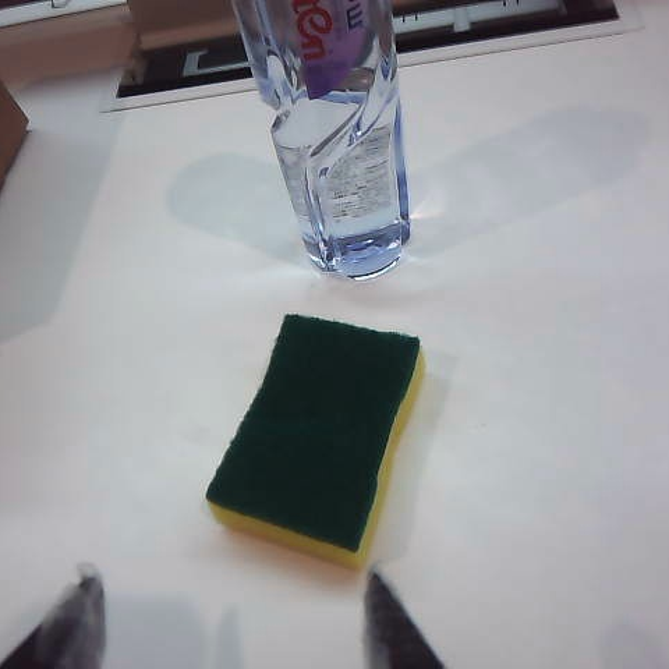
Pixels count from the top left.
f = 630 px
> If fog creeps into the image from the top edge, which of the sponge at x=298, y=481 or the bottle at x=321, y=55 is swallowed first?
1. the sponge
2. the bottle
2.
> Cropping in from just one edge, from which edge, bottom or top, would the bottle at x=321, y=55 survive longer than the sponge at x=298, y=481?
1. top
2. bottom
2.
